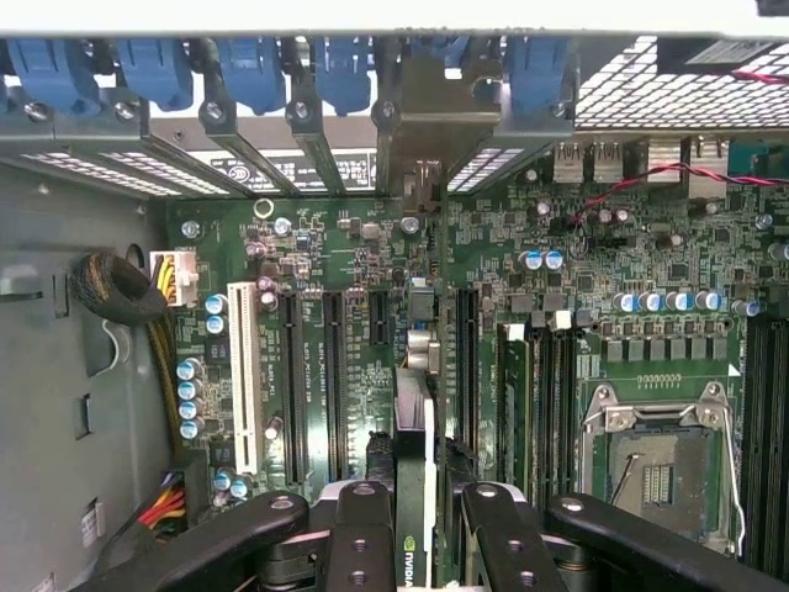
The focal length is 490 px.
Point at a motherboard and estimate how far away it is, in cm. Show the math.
Location: (580, 345)
Endpoints: (178, 323), (744, 370)
Apparent span = √((744 - 178)² + (370 - 323)²) = 568 px
Real span ≈ 27.5 cm
Distance from the camera = focal length · real span / apparent span = 490 · 27.5 / 568 = 23.7 cm
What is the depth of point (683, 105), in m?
0.161
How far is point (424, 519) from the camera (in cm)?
13.1
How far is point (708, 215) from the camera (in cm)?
22.1
